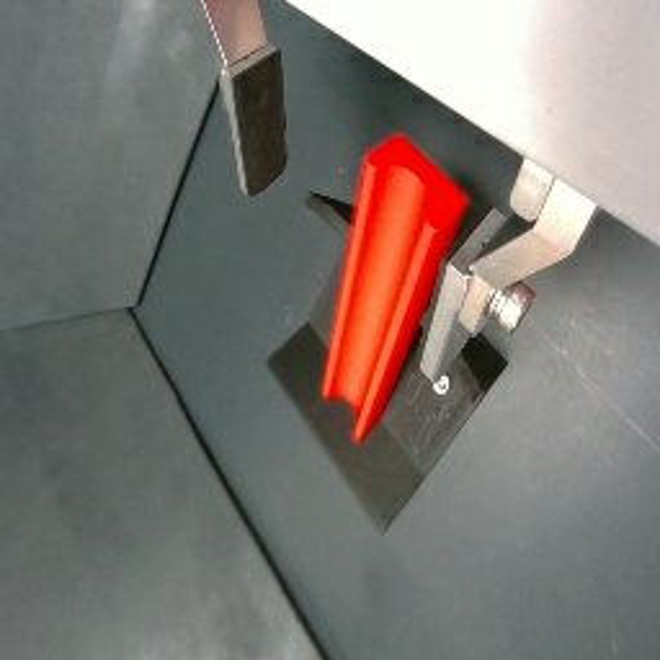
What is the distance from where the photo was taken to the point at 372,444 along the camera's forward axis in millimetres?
273

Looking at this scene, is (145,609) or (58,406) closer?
(145,609)

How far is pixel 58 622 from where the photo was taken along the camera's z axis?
0.328 meters

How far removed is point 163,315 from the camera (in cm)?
41.3

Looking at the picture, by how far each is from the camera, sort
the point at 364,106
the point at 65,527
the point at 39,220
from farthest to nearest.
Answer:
1. the point at 39,220
2. the point at 65,527
3. the point at 364,106

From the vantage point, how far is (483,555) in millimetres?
257

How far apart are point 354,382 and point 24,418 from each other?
1.119 ft

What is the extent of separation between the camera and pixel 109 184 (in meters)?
0.373

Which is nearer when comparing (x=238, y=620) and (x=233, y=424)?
(x=238, y=620)

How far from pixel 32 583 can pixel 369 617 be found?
0.285 metres

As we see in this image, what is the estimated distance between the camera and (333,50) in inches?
11.44

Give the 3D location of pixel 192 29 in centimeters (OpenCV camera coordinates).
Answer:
(-10.7, -18.5, 32.7)

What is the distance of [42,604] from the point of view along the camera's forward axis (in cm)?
33.4

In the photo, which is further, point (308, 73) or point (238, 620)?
point (238, 620)

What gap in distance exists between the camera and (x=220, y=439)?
379mm

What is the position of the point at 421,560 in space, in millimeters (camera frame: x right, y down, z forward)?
(69, 121, 279)

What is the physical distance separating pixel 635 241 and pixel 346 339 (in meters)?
0.157

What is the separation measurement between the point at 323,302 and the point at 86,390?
267mm

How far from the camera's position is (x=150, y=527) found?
355mm

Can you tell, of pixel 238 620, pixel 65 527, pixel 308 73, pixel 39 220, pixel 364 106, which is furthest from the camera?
pixel 39 220

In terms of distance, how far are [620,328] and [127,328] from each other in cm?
42.6

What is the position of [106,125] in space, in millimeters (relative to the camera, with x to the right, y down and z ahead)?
(-190, -136, 352)

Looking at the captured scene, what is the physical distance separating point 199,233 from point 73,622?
269 millimetres
